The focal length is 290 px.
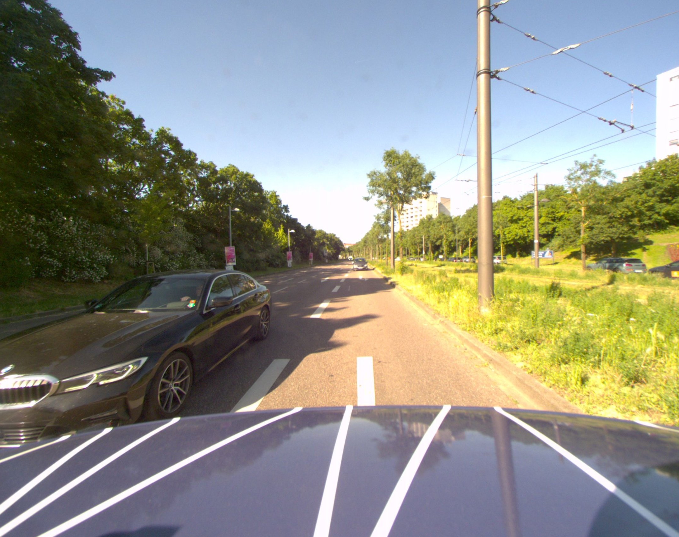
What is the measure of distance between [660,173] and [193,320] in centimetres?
5124

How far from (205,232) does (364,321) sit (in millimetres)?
25852

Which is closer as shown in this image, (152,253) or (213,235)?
(152,253)

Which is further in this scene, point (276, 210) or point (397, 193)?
point (276, 210)

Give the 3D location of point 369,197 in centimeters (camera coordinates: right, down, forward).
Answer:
(219, -518, 2072)

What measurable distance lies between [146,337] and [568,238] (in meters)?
45.0

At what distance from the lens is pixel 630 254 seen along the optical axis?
32.7 metres

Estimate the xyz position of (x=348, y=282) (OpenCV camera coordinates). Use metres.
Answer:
(0.65, 0.95, 19.76)

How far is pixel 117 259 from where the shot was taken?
17.8 meters

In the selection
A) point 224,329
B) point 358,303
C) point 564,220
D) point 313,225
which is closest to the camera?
point 224,329

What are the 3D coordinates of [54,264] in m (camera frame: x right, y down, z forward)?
(-13.21, -0.20, 13.93)

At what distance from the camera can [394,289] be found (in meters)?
14.6

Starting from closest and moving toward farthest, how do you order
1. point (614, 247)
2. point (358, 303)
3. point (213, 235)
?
point (358, 303) < point (213, 235) < point (614, 247)

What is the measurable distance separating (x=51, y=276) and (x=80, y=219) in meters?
7.22

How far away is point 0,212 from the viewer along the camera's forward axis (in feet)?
48.6

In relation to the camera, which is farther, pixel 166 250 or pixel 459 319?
pixel 166 250

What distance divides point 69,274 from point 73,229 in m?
2.93

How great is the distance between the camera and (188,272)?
22.5 meters

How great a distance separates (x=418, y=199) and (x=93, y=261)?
18170 mm

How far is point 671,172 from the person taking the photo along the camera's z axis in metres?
32.4

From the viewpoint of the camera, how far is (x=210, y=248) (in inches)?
1143

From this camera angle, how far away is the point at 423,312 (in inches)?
312

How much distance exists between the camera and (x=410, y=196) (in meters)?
17.2
